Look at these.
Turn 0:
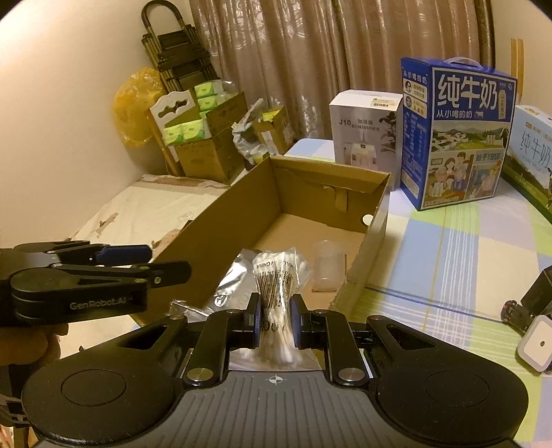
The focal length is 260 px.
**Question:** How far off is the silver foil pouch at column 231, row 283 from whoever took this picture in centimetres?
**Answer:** 34 cm.

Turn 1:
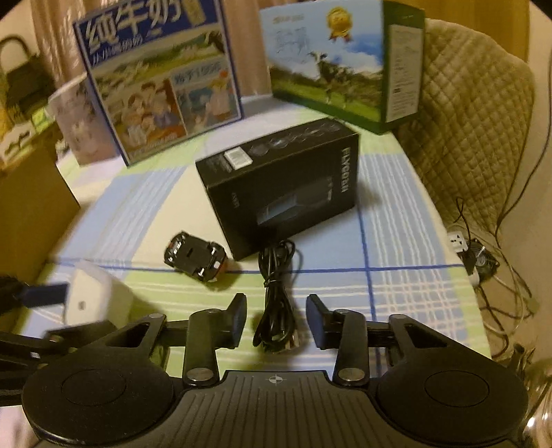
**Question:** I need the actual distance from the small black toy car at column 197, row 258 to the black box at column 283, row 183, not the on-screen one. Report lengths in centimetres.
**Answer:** 9 cm.

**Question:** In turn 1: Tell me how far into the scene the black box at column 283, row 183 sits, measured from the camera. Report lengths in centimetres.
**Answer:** 19 cm.

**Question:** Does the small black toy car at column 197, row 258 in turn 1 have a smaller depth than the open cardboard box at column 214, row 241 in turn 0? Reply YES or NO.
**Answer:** YES.

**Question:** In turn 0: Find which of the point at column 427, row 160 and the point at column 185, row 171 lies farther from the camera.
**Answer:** The point at column 185, row 171.

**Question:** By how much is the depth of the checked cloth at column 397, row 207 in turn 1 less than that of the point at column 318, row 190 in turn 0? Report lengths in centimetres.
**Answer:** 19 cm.

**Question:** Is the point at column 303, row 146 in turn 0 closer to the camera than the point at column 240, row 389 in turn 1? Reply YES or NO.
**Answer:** NO.

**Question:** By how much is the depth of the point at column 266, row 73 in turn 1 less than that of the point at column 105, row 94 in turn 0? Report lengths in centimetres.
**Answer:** 65 cm.

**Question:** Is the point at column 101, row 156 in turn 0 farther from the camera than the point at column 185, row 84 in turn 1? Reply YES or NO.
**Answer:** YES.

